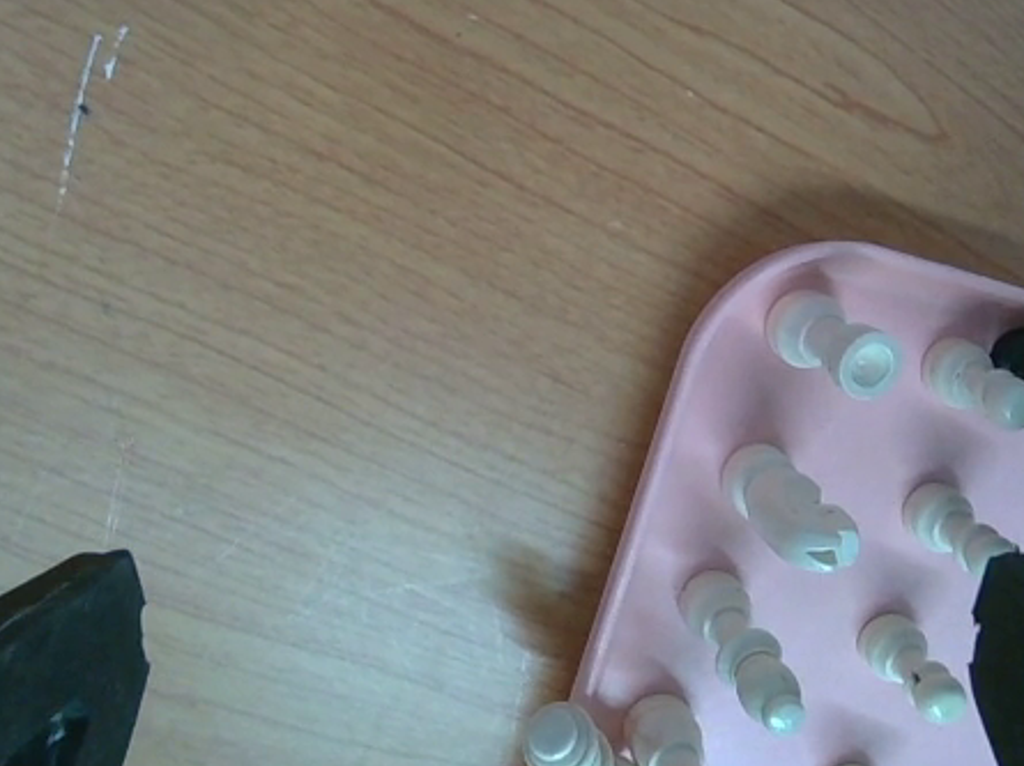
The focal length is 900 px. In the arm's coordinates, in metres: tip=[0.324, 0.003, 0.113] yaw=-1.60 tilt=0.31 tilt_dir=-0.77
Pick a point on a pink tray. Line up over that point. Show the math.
Pink tray: pixel (737, 396)
Spot straight below the gripper: (459, 352)
Error right in the picture ≈ 0.062 m
Error up in the picture ≈ -0.013 m
Picture right, in the arm's axes = (cos(yaw), sin(yaw)) = (cos(-1.60), sin(-1.60)) = (-0.029, -1.000)
Picture up, in the arm's axes = (-sin(yaw), cos(yaw)) = (1.000, -0.029)
Move = error right × picture right + error up × picture up = 0.062 × (-0.029, -1.000) + (-0.013) × (1.000, -0.029) = (-0.015, -0.062) m
Goal = tip + move = (0.324, 0.003) + (-0.015, -0.062) = (0.309, -0.059) m
Length of the move = √((-0.015)² + (-0.062)²) = 0.064 m
Lined up already (within 0.02 m)? 0.064 ≥ 0.02, so no
